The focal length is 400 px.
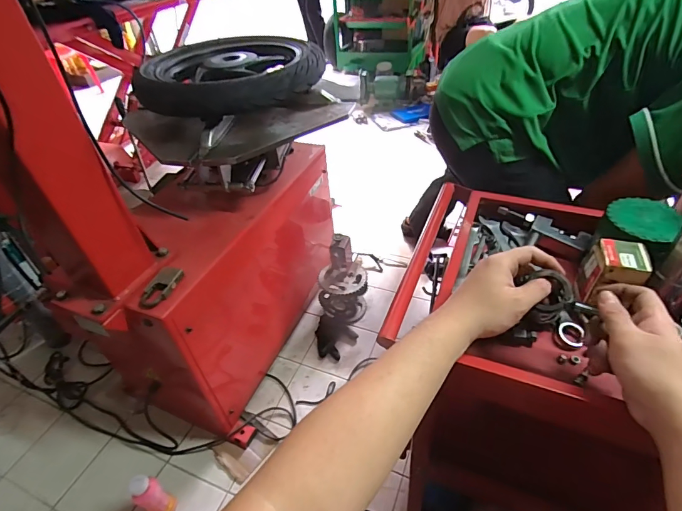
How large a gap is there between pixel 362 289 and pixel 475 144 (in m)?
0.812

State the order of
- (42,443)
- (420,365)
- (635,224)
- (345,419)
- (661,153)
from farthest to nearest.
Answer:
1. (42,443)
2. (661,153)
3. (635,224)
4. (420,365)
5. (345,419)

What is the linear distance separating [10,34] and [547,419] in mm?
1328

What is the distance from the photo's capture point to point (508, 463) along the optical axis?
102.7 centimetres

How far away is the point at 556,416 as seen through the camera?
1.012 metres

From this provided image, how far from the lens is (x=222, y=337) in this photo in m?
1.364

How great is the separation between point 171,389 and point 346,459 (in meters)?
0.917

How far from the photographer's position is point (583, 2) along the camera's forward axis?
0.642 metres

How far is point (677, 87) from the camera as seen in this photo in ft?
1.882

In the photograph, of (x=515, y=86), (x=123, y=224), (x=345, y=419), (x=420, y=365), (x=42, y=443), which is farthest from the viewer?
(x=42, y=443)

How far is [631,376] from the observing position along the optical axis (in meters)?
0.360

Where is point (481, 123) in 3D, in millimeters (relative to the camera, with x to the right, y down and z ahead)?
(245, -231, 694)

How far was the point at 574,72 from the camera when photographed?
63.6cm

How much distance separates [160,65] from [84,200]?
58.8 centimetres

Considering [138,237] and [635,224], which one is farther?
[138,237]

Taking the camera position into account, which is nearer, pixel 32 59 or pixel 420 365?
pixel 420 365

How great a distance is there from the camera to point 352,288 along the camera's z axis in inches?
53.34

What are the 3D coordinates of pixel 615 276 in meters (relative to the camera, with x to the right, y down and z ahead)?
(0.337, 0.026, 0.488)

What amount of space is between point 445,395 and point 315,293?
62.0cm

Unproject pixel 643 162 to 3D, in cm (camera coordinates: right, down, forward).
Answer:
(46.4, -14.3, 60.9)

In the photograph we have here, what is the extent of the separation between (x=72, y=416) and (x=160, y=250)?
738mm

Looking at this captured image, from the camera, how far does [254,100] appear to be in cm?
95.9

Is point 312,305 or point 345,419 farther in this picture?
point 312,305
